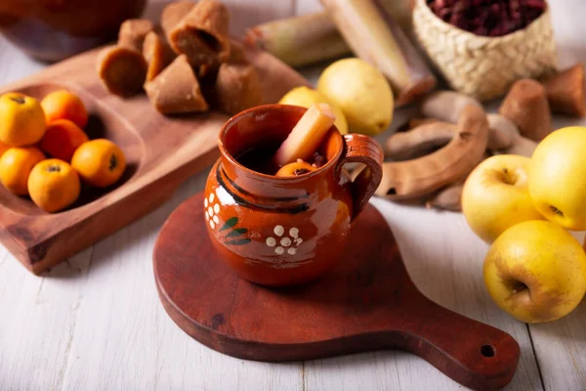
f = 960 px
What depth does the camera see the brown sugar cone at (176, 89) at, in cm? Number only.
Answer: 70.2
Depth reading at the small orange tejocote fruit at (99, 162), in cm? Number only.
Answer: 65.9
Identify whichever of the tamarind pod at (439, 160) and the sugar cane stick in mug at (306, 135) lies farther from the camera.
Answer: tamarind pod
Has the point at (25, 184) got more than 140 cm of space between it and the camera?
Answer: No.
